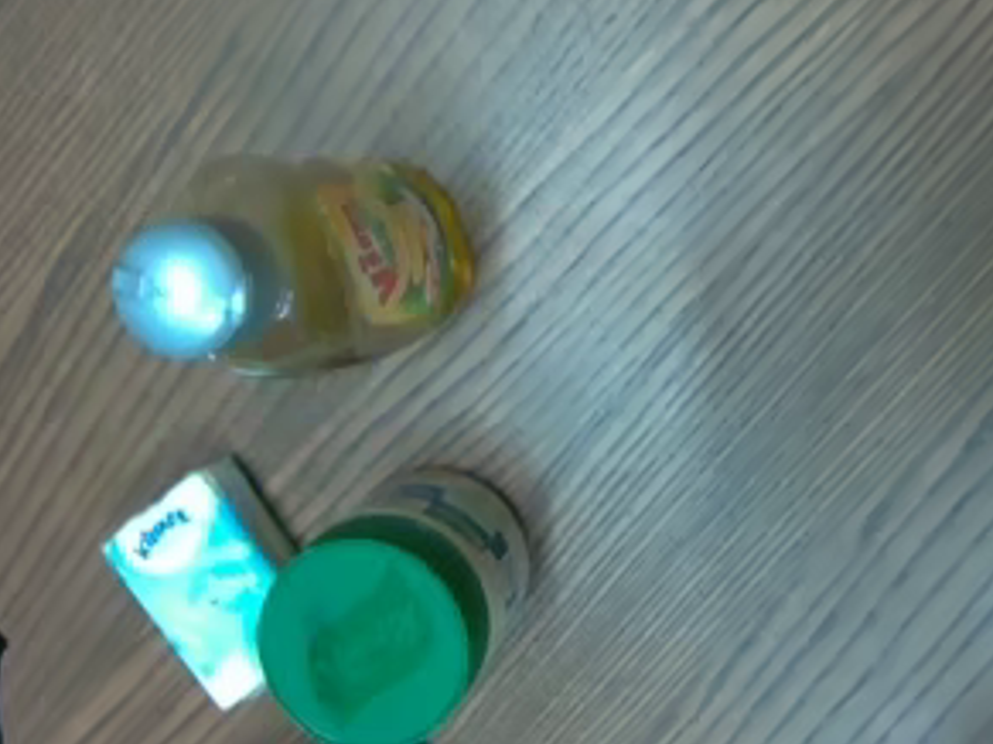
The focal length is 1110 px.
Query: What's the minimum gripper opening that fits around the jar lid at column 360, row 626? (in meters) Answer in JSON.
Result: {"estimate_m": 0.06}
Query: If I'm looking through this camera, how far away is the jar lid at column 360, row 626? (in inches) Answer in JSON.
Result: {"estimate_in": 13}
